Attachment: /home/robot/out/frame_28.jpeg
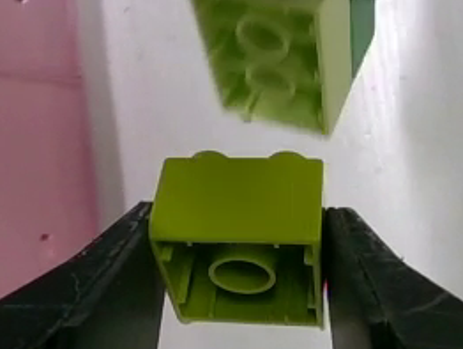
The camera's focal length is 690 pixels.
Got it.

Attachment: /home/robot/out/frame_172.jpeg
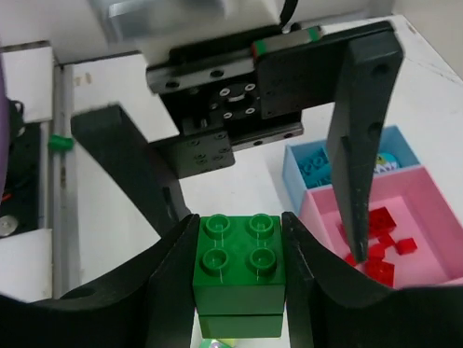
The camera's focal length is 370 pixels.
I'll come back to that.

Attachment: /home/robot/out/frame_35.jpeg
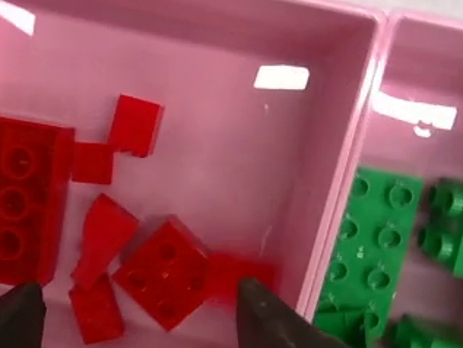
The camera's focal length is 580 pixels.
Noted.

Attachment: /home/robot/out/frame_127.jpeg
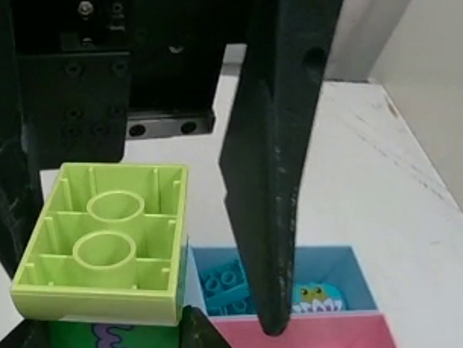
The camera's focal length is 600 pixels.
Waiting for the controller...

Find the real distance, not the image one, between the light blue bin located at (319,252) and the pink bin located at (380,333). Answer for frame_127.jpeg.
0.092 m
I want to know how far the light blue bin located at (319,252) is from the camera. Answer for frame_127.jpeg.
0.583 m
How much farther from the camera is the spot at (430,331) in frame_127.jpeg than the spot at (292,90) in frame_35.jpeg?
0.410 m
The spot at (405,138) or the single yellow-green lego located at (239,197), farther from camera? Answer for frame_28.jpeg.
The spot at (405,138)
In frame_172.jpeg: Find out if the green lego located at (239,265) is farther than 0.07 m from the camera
Yep
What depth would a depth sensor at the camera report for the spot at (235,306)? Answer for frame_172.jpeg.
0.128 m
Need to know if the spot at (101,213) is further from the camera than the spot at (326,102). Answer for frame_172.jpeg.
Yep
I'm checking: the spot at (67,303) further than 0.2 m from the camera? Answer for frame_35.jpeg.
Yep
